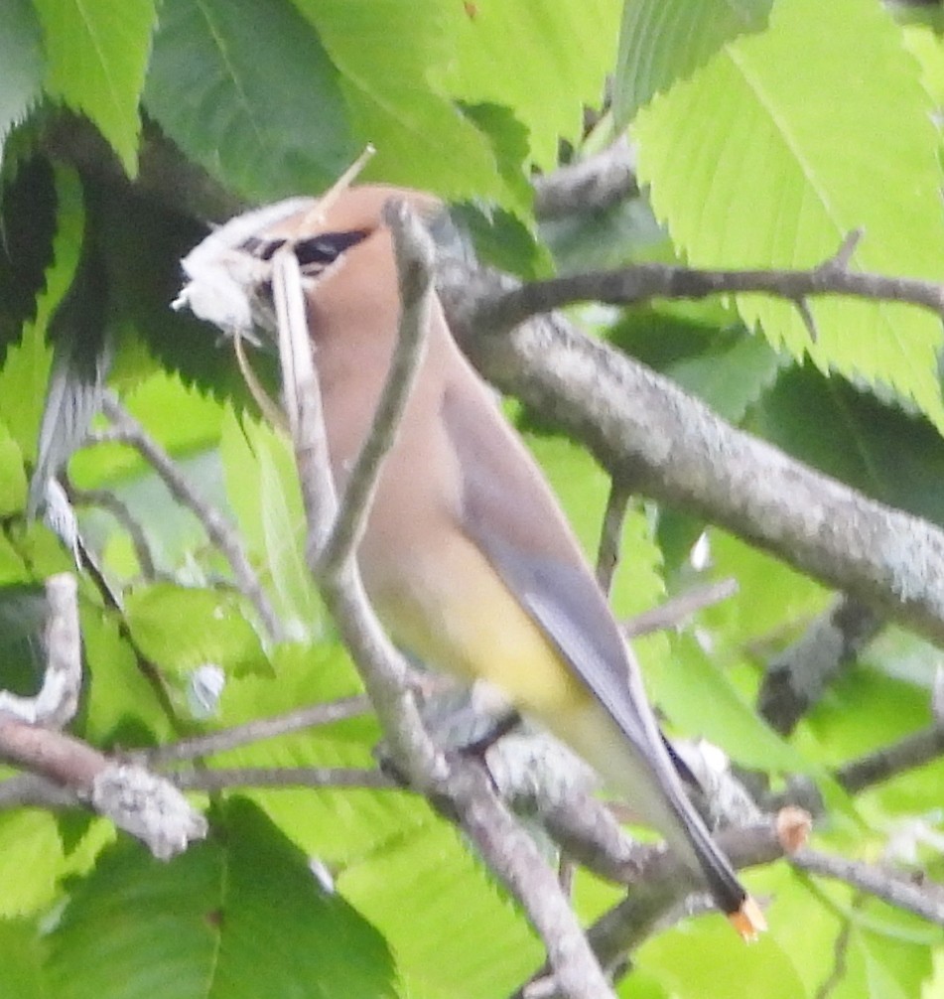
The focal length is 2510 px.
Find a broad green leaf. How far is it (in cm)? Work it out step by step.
Location: (272, 518)
Edge pixels: (229, 408), (308, 637)
Apparent size = √((308 - 229)² + (637 - 408)²) = 242 px
Actual size ≈ 4.9 cm
Distance from the camera = focal length · actual size / apparent size = 2510 · 4.9 / 242 = 50.8 cm
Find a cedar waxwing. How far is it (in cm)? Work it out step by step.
Location: (465, 515)
Edge pixels: (267, 210), (746, 935)
Apparent size = √((746 - 267)² + (935 - 210)²) = 869 px
Actual size ≈ 15.0 cm
Distance from the camera = focal length · actual size / apparent size = 2510 · 15.0 / 869 = 43.3 cm
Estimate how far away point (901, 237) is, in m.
0.442
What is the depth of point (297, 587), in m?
0.513
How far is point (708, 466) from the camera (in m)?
0.436
